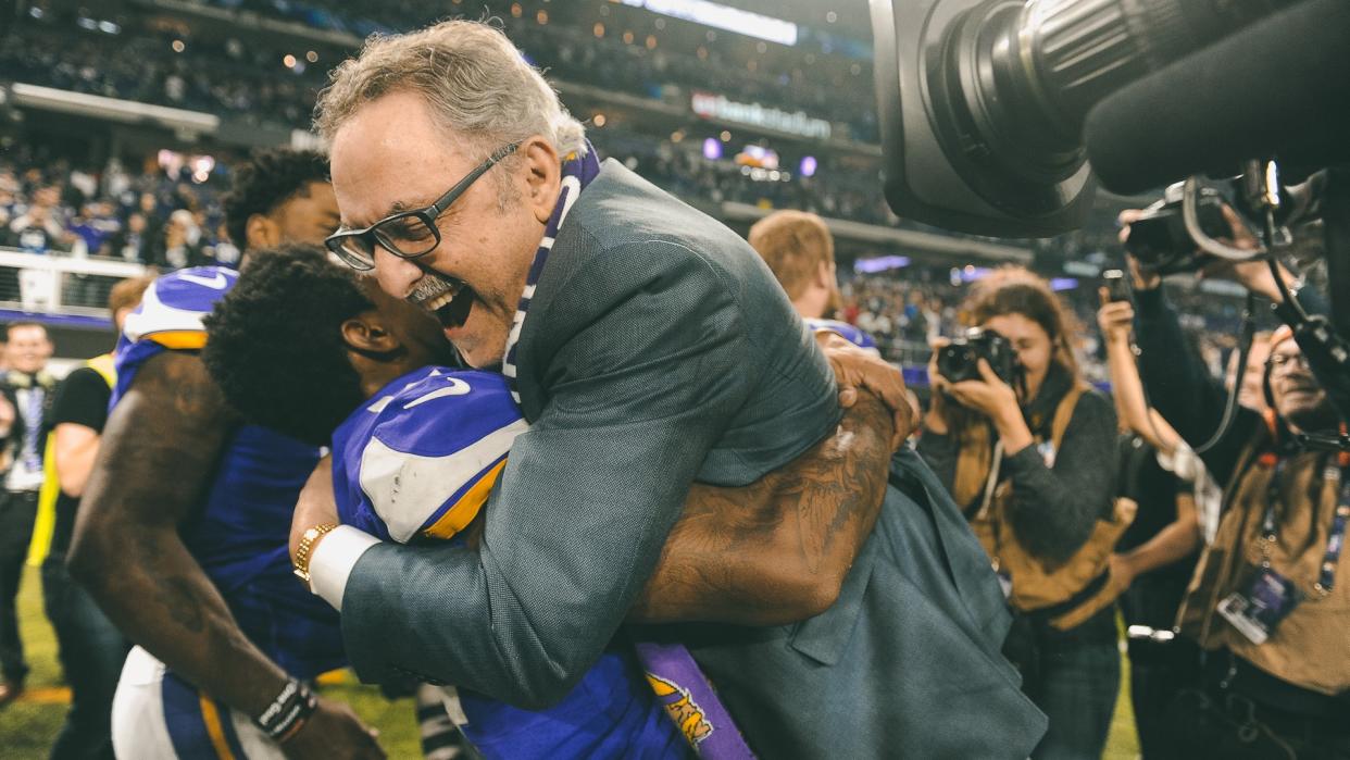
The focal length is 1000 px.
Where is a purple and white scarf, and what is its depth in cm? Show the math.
Location: (564, 204)
Edges: (511, 396), (589, 141)
Apparent size = √((589 − 511)² + (396 − 141)²) = 267 px
Real size ≈ 25.6 cm
Distance from the camera = focal length × real size ÷ apparent size = 1000 × 25.6 ÷ 267 = 95.9 cm
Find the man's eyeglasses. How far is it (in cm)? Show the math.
Location: (405, 225)
Edges: (345, 262), (519, 146)
Apparent size = √((519 − 345)² + (262 − 146)²) = 209 px
Real size ≈ 19.5 cm
Distance from the camera = focal length × real size ÷ apparent size = 1000 × 19.5 ÷ 209 = 93.3 cm
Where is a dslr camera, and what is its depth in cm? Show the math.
Location: (1172, 233)
Edges: (1136, 258), (1222, 201)
Apparent size = √((1222 − 1136)² + (258 − 201)²) = 103 px
Real size ≈ 14.0 cm
Distance from the camera = focal length × real size ÷ apparent size = 1000 × 14.0 ÷ 103 = 135.9 cm
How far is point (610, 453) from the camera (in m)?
0.779
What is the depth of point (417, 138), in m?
0.900
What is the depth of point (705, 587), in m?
0.838
